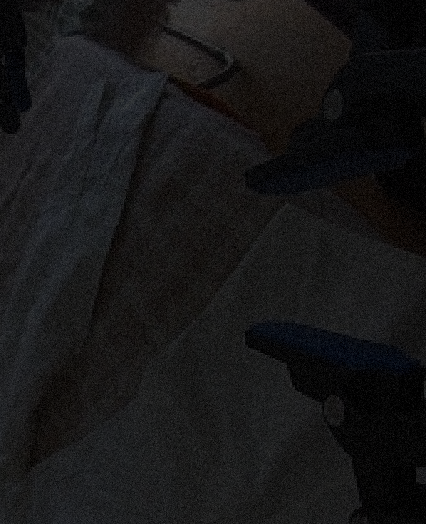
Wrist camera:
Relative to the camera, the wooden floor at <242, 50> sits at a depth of 76.5 centimetres.
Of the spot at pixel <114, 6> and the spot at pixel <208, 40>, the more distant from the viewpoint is the spot at pixel <208, 40>.
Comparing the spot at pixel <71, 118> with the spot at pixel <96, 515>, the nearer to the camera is the spot at pixel <96, 515>.
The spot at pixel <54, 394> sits 27.1 centimetres from the camera.
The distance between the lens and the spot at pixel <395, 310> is 15.1 centimetres.
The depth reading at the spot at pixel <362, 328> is 15.8 centimetres.
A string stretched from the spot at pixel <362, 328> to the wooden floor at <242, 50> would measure 76.3 centimetres.
